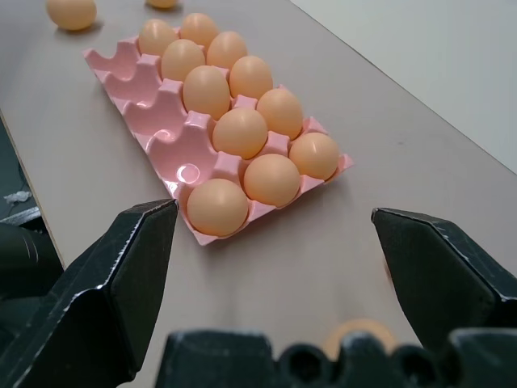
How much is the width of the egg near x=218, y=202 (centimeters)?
3.9 cm

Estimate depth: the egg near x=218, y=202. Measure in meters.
0.197 m

